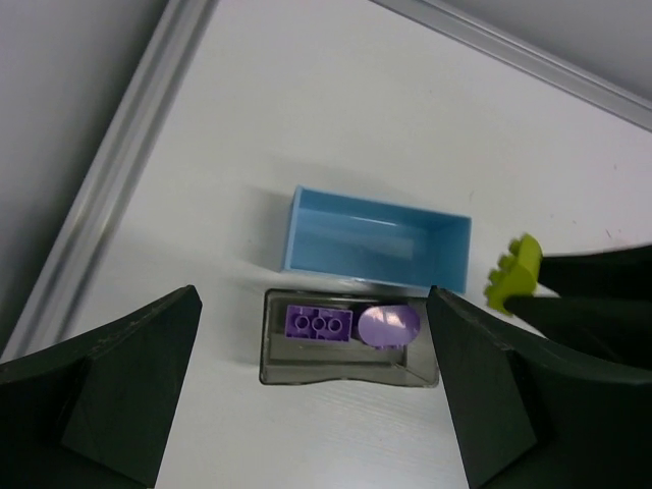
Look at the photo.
[INFO] the purple lego @ (307, 323) longest dimension: 64 millimetres
[INFO] the purple lego @ (307, 323) span across: 31 millimetres
[INFO] nearest to cam (the purple lego @ (307, 323)|the lime green lego @ (514, 277)): the lime green lego
